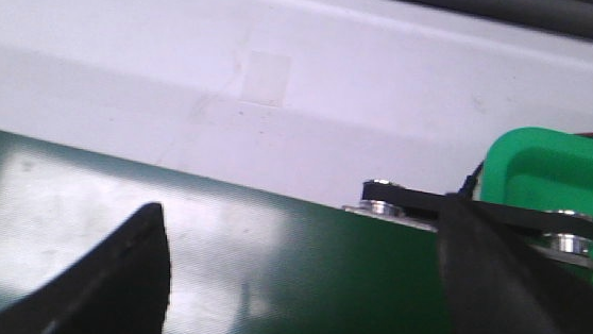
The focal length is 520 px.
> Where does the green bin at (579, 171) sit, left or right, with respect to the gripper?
right
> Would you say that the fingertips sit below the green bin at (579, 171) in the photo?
yes
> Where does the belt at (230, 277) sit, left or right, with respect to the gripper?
left
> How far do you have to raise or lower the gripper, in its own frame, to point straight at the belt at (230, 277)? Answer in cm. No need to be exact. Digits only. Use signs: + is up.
-10
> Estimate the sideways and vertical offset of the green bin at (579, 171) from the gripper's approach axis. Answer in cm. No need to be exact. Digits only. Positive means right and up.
(17, -9)
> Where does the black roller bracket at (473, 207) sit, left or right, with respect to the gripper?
right
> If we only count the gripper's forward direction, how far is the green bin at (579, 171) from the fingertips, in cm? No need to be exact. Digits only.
20
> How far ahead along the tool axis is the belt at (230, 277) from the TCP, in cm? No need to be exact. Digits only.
11
